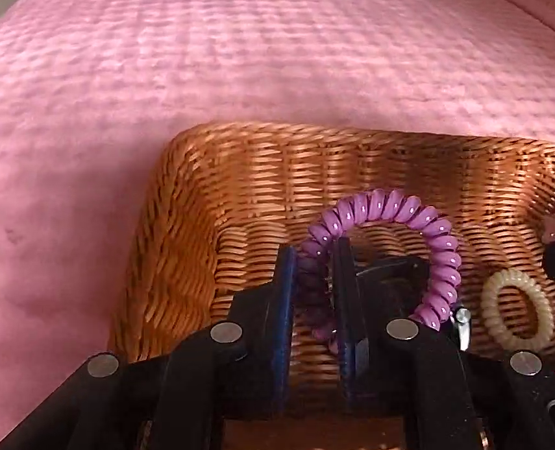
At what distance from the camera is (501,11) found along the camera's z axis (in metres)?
0.64

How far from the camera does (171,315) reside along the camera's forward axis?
172 millimetres

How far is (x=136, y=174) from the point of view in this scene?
0.28 meters

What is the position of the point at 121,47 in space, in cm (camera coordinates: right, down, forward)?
(-19.2, -20.3, 41.8)

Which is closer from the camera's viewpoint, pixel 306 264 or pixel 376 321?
pixel 376 321

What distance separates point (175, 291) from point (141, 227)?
1.31 inches

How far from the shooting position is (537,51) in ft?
1.69

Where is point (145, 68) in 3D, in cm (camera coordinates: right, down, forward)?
(-14.4, -16.1, 38.7)

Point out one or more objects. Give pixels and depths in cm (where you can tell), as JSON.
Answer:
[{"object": "cream spiral hair tie", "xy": [518, 305]}, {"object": "wicker basket", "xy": [200, 181], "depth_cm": 23.1}, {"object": "pink bedspread", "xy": [252, 39], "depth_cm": 44.2}, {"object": "purple spiral hair tie", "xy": [385, 240]}]

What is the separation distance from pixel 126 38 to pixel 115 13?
0.363ft

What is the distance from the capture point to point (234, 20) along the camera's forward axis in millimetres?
482

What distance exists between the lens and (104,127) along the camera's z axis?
318mm

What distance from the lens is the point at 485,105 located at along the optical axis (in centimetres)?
37.7

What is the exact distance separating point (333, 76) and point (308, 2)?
24.9cm

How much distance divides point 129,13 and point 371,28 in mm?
355

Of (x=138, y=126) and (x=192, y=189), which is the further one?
(x=138, y=126)

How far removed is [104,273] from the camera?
0.23 metres

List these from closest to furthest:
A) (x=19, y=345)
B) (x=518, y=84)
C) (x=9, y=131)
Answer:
(x=19, y=345) → (x=9, y=131) → (x=518, y=84)
